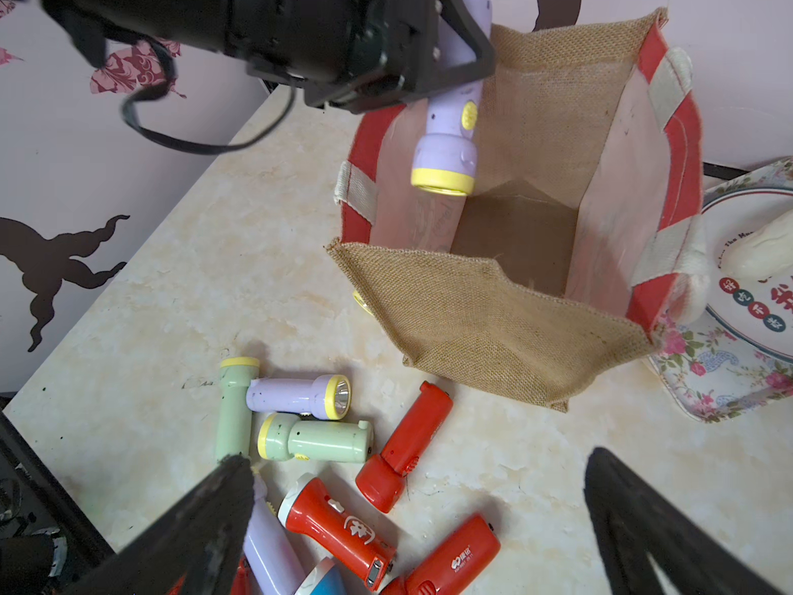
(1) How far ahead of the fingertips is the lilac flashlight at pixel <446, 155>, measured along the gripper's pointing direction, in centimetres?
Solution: about 18.9 cm
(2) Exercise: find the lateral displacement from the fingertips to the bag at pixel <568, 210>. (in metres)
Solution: right: 0.195 m
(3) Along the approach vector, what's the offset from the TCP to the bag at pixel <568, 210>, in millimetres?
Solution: about 382 mm
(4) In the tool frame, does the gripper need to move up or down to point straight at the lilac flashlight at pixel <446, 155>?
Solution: up
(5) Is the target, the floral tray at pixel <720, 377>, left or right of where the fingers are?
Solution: right
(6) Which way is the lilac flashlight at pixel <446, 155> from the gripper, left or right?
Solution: right
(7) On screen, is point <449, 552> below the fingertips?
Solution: yes
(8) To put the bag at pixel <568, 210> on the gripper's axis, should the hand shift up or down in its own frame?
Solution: down
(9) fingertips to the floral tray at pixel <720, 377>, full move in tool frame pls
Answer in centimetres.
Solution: right: 30.9 cm, down: 15.4 cm, forward: 21.1 cm
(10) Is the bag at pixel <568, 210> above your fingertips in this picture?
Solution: yes
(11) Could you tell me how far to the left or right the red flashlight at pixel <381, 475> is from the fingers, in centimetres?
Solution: left: 3.8 cm
